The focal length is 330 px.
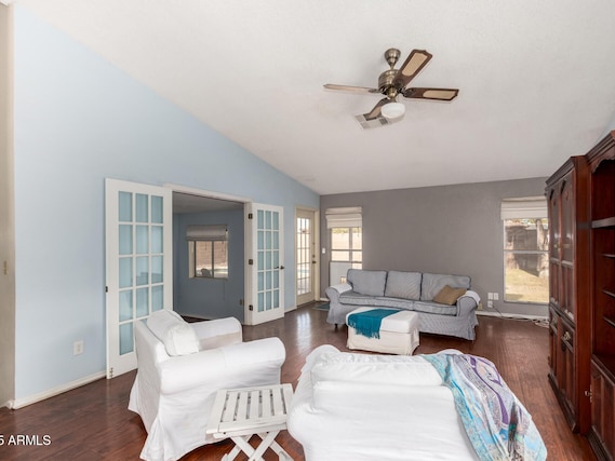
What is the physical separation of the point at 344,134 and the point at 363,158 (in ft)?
2.68

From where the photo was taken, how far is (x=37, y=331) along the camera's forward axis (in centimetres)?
292

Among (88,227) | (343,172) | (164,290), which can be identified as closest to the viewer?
(88,227)

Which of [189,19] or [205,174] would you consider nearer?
[189,19]

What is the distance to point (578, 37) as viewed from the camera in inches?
93.9

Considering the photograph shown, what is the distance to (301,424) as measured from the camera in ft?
4.81

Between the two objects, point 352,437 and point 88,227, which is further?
point 88,227

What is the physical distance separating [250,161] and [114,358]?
3.17m

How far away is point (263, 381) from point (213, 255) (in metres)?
4.15

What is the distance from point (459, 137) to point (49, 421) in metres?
4.91

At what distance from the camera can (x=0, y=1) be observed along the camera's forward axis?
281 cm

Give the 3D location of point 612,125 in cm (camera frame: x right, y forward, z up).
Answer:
(320, 336, 110)

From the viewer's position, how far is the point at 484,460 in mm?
1307

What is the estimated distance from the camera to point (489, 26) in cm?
236

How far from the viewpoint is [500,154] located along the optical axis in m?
4.51

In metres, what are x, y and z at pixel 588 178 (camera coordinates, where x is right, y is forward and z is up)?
(1.83, 2.09, 0.34)

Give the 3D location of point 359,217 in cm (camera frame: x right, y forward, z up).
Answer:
(105, 664, 26)

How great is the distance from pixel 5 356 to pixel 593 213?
457 cm

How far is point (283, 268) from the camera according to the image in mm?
5809

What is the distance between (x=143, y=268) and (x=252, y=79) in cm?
232

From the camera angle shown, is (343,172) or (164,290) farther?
(343,172)

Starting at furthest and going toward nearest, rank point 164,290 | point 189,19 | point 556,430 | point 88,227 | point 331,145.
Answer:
point 331,145, point 164,290, point 88,227, point 189,19, point 556,430

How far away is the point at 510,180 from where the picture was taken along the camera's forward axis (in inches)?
210
